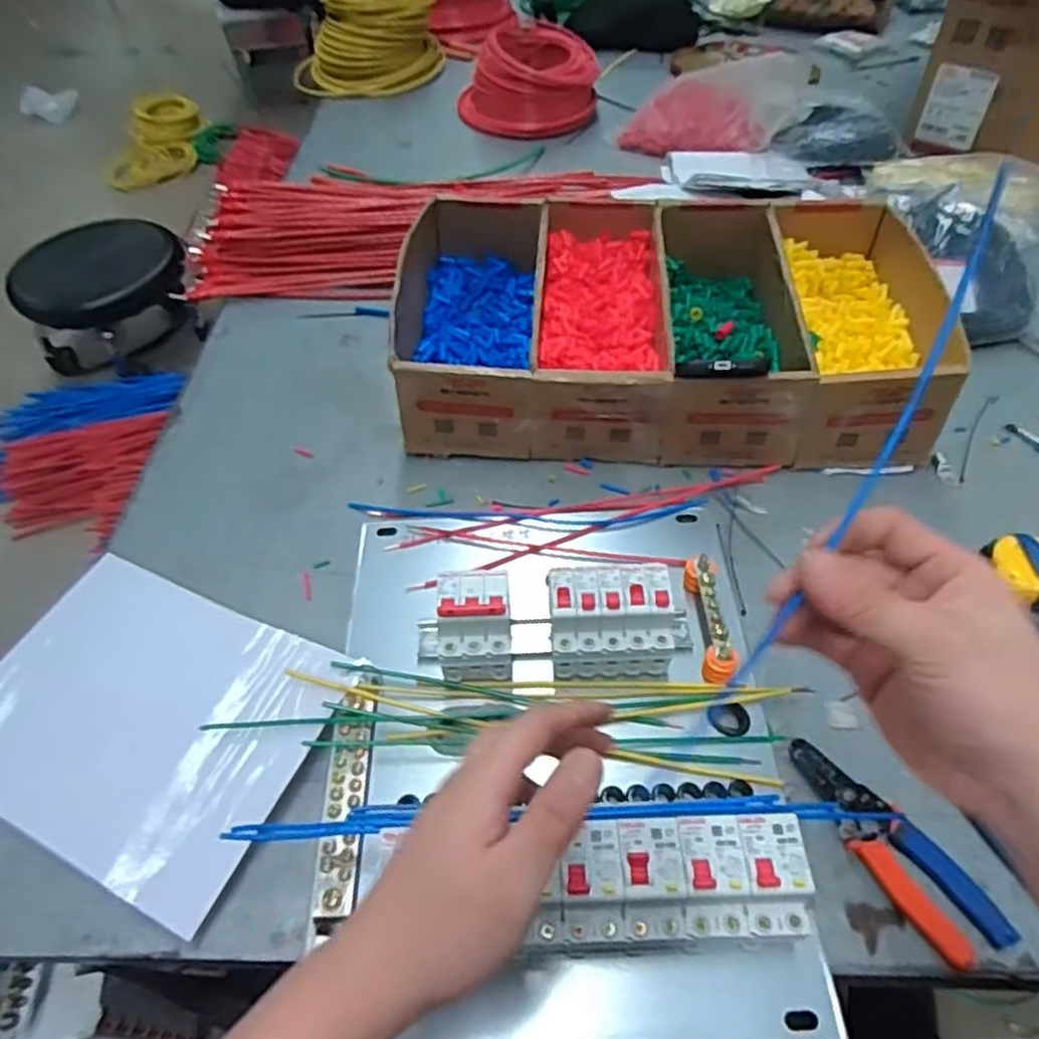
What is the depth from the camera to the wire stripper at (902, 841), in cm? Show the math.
Edges: (789, 745), (1019, 942)
Actual span across the line of sight ≈ 20.4 cm
Apparent span = √((1019 - 789)² + (942 - 745)²) = 303 px
Focal length ≈ 720 px
Distance = focal length · actual span / apparent span = 720 · 20.4 / 303 = 48.5 cm
